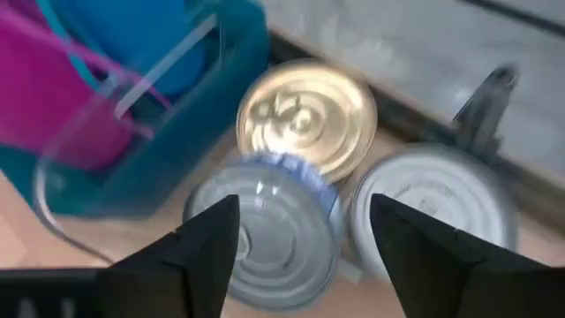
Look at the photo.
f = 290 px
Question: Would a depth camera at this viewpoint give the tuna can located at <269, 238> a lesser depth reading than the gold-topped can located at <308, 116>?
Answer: yes

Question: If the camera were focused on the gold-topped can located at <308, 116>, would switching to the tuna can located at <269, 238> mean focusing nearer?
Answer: yes

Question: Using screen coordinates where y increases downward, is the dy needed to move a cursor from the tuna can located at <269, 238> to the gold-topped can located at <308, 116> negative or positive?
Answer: negative

